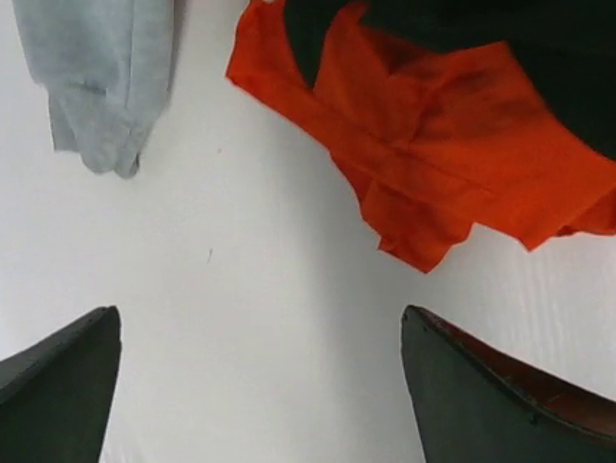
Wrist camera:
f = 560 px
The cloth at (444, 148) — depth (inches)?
11 inches

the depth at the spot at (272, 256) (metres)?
0.38 metres

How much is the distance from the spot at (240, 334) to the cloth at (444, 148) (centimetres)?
20 centimetres

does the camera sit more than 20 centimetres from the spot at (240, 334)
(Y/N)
Y

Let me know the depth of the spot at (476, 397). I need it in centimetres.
10 centimetres

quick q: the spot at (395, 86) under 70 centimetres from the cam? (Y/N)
Y

